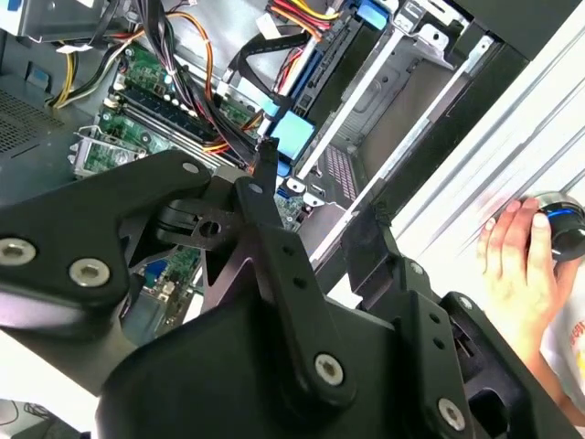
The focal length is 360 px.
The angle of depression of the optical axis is 61 degrees.
